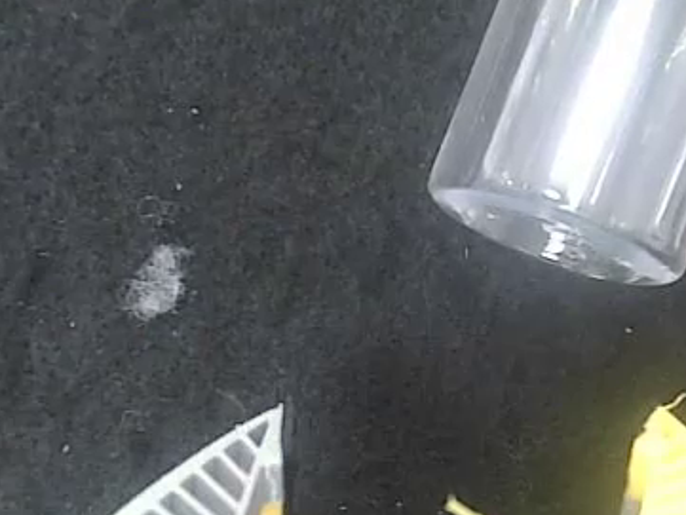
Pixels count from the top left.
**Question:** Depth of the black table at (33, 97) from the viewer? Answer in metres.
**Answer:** 0.152 m

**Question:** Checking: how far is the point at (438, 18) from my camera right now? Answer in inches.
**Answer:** 6.3 in

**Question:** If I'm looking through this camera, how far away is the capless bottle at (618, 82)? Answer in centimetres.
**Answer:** 12.4 cm

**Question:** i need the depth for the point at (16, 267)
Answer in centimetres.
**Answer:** 14.9 cm

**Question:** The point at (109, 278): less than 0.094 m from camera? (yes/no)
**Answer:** no

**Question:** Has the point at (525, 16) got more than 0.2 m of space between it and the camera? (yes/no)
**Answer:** no

